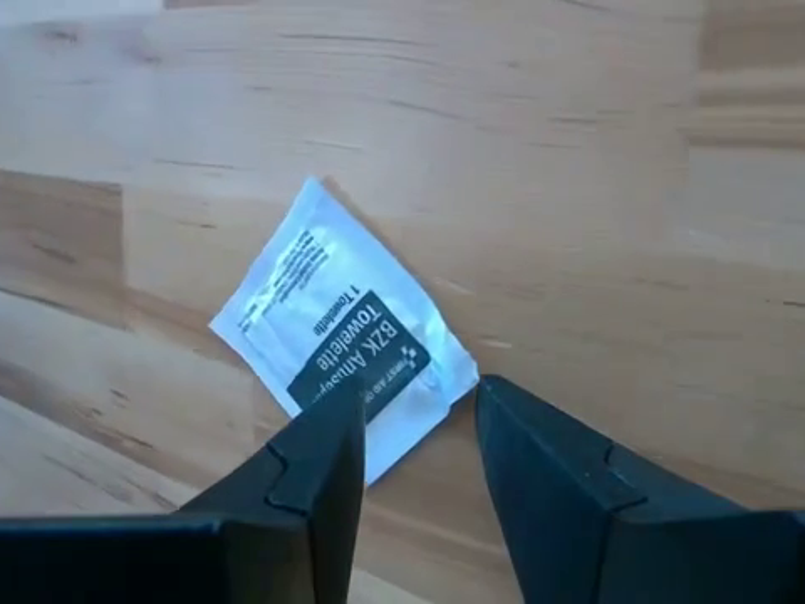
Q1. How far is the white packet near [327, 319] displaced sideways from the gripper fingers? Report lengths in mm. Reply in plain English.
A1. The horizontal offset in the image from the tool tip to the white packet near [327, 319] is 21 millimeters to the left.

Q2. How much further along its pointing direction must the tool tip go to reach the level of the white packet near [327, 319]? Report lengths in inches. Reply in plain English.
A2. Ignoring sideways offset, the white packet near [327, 319] is ahead of the fingertips along the gripper's axis by 0.5 inches.

